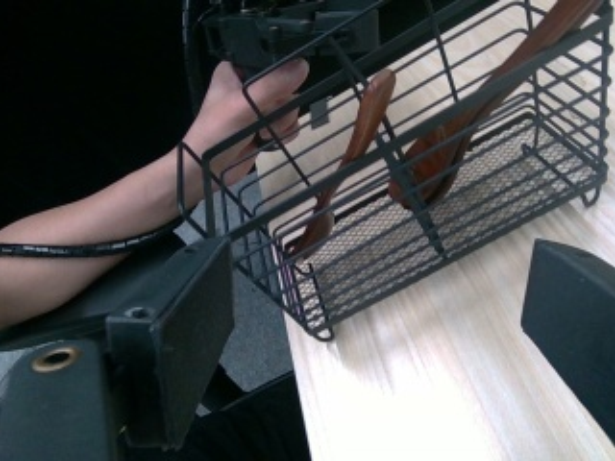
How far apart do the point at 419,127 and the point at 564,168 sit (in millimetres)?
161

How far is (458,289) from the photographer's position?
0.264m

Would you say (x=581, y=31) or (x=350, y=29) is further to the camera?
(x=350, y=29)

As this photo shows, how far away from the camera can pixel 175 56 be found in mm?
991

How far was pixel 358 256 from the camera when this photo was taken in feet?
1.051

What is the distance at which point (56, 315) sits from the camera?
0.396m

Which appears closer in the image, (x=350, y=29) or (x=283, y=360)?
(x=350, y=29)

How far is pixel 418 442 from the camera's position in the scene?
0.224m

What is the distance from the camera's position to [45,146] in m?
1.046

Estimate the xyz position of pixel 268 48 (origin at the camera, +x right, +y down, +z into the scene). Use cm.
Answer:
(-2.5, -11.9, 27.5)

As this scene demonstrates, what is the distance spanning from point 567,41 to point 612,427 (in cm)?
15.5

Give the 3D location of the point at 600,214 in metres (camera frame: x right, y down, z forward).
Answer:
(0.182, -0.010, 0.245)

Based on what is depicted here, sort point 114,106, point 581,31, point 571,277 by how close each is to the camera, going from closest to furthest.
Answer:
point 571,277 < point 581,31 < point 114,106

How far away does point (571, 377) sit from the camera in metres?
0.081

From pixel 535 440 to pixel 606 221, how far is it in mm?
136

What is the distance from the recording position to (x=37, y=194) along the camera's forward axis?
105.4 cm

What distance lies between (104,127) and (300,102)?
40.22 inches
